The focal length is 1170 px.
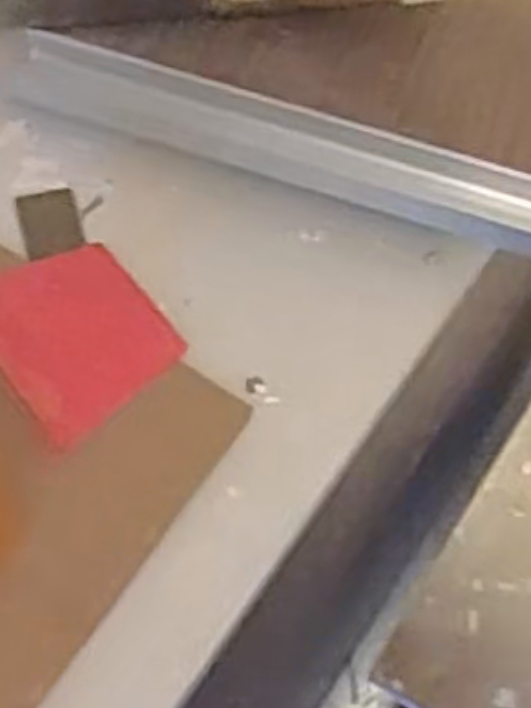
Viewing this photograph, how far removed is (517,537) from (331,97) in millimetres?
472

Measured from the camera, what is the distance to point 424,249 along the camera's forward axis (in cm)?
62.9

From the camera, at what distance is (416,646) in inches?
35.93

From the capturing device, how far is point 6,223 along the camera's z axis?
636 mm

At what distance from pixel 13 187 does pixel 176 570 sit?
9.42 inches

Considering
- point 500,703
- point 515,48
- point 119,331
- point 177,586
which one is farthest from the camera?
point 500,703

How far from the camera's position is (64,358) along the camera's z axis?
58.0 centimetres

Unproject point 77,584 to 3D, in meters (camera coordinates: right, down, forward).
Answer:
(-0.084, 0.103, 0.534)

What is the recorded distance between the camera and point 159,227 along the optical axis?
0.64 meters

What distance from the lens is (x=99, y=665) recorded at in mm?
509

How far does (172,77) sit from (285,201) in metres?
0.10

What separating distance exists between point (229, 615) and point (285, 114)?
274 mm

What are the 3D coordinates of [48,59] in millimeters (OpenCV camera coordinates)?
(-125, -170, 665)

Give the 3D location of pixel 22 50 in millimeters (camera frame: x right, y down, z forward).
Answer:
(-140, -176, 666)

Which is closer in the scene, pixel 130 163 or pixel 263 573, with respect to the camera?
pixel 263 573

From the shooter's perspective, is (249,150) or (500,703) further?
(500,703)

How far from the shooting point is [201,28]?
2.118ft

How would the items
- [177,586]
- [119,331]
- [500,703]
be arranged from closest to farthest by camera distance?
[177,586]
[119,331]
[500,703]

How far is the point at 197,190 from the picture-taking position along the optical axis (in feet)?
2.12

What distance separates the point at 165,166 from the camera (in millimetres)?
649

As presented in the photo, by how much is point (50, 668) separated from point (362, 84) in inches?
13.37

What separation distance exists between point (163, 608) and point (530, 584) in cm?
49.2

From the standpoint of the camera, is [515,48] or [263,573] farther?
[515,48]
